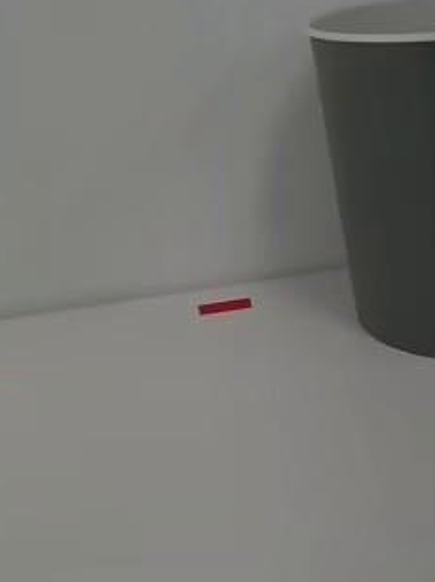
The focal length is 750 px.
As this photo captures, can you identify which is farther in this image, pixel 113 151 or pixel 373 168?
pixel 113 151

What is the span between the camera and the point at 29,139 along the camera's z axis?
62.3 cm

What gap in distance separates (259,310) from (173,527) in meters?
0.26

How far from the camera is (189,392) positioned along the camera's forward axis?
1.775 feet

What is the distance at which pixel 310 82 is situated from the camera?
61.6 centimetres

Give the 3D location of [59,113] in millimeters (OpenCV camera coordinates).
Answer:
(-130, -146, 614)

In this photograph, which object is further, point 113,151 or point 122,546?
point 113,151

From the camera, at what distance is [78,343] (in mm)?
632

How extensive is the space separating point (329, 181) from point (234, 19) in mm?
161

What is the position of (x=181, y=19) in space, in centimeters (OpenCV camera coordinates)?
(-2.8, -21.4, 58.7)

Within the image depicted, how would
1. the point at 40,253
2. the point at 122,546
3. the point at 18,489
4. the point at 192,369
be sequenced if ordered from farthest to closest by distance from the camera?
the point at 40,253, the point at 192,369, the point at 18,489, the point at 122,546

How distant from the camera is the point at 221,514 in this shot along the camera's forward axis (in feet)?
1.39

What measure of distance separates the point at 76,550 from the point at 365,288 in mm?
278

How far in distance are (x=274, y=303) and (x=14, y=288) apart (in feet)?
0.78

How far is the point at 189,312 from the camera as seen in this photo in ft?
2.14

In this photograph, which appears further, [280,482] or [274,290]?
[274,290]

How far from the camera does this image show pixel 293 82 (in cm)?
61.5

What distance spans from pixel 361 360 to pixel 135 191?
0.25 m

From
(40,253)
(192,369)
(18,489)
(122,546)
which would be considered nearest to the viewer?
(122,546)

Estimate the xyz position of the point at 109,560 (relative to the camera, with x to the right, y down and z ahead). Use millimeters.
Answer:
(-58, 144, 402)

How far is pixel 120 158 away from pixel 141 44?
9.6 cm

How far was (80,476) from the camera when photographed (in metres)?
0.47

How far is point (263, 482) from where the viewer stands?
0.44 metres
